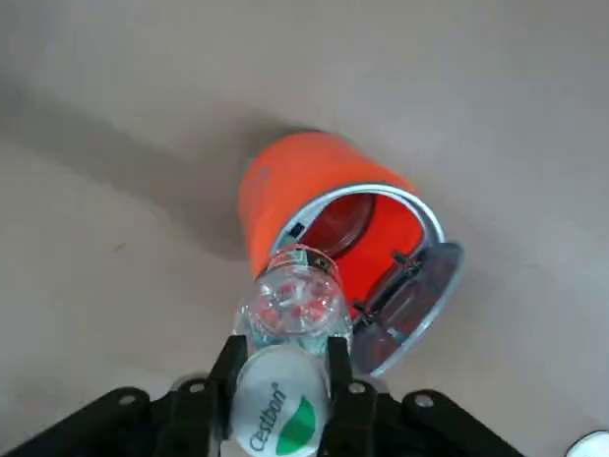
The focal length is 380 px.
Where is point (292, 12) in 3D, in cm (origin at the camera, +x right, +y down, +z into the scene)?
(-1.3, -24.5, 43.1)

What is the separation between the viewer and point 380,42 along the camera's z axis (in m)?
0.46

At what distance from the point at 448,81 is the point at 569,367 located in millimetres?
684

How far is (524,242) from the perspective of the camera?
635 mm

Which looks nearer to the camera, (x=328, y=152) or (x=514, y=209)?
(x=328, y=152)

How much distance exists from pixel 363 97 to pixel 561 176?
1.183 feet

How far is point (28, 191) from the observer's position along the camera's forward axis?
44.6 cm

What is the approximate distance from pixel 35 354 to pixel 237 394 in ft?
1.81

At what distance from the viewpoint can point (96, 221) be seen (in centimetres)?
47.5

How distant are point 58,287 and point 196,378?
481 mm

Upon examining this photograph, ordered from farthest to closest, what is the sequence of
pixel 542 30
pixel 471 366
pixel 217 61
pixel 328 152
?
pixel 471 366
pixel 542 30
pixel 217 61
pixel 328 152

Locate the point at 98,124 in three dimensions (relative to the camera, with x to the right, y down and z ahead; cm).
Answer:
(-23.4, -11.9, 43.5)

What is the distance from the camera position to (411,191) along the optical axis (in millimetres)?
308

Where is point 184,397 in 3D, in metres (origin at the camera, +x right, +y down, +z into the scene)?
(-0.033, 0.047, 0.105)

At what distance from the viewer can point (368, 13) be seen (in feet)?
1.47

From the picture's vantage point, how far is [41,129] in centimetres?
42.4

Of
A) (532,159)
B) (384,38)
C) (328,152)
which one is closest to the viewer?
(328,152)

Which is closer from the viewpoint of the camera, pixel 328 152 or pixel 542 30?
pixel 328 152

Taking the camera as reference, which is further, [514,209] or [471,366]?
[471,366]

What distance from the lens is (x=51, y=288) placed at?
1.626 ft

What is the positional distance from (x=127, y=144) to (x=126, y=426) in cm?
41.4

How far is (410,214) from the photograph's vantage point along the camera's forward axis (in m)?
0.34

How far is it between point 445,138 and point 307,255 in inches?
15.90
